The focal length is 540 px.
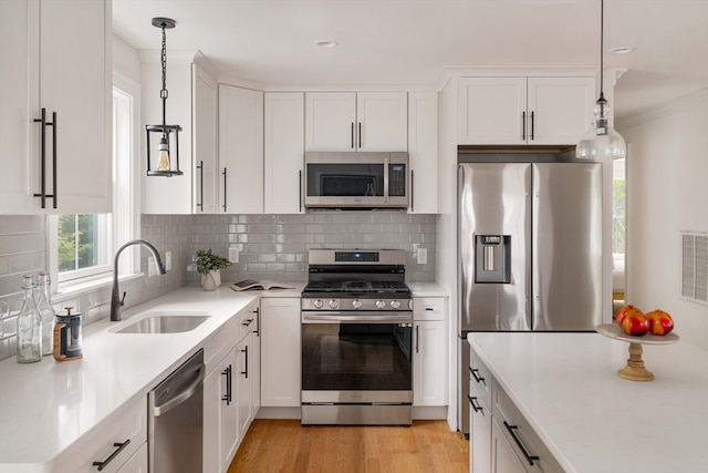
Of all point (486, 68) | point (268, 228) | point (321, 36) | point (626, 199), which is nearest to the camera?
point (321, 36)

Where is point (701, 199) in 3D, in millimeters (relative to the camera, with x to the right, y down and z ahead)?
(2877, -302, 4434)

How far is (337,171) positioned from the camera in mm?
3830

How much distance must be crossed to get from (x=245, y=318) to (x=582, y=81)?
266 centimetres

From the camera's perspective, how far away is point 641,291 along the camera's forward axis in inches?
212

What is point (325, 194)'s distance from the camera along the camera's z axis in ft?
12.6

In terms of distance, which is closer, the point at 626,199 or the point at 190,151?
the point at 190,151

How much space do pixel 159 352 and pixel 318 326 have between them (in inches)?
66.5

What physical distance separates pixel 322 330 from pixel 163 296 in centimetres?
107

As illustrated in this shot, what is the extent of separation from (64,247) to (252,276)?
181 centimetres

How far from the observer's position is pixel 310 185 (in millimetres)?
3850

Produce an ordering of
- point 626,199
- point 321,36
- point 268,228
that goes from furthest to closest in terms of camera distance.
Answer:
point 626,199 > point 268,228 > point 321,36

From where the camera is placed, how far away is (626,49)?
3.11m

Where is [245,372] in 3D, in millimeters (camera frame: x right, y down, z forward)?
(-651, 813, 3203)

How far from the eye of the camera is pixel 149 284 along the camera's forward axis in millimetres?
3326

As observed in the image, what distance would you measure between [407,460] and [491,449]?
1275mm

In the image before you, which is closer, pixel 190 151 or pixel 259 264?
pixel 190 151

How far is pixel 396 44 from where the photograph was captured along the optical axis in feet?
10.00

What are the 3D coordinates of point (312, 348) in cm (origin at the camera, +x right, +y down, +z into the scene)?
(-28, 76, 364)

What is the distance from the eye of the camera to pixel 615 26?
274 centimetres

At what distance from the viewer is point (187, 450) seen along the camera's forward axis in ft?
6.86

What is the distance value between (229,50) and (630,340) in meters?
2.61

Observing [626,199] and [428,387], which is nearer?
[428,387]
